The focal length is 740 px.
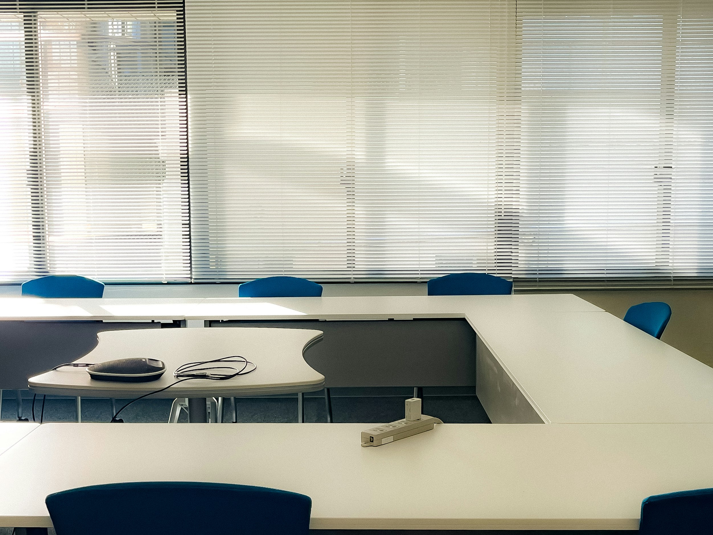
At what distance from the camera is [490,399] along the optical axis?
3.20 metres

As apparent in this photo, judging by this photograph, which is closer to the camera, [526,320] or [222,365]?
[222,365]

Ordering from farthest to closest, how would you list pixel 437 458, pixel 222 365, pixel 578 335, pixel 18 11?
pixel 18 11, pixel 578 335, pixel 222 365, pixel 437 458

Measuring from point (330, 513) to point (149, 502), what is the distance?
36cm

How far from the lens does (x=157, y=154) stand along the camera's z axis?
17.3 feet

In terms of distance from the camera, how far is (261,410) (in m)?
4.84

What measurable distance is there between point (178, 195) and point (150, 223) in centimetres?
28

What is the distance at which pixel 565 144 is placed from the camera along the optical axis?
533 centimetres

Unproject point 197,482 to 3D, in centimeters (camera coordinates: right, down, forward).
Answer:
(-27, 37, 124)

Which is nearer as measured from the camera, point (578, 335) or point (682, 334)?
point (578, 335)

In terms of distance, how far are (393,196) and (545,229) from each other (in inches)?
44.3

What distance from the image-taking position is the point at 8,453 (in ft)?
5.75

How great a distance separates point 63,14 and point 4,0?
0.42 m

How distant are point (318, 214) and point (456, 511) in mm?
4030

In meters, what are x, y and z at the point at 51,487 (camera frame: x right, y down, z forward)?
(-0.65, 0.47, 1.54)

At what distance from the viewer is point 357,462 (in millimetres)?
1678

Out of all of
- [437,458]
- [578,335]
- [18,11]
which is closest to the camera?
[437,458]

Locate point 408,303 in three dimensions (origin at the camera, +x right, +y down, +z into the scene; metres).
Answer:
(0.28, 0.20, 4.06)

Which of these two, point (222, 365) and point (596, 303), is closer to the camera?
point (222, 365)

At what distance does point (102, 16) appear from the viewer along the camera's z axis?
5.20m

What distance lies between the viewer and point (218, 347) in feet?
9.86

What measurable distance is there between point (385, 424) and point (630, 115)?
4.21m

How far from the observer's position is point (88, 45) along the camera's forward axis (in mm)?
5199
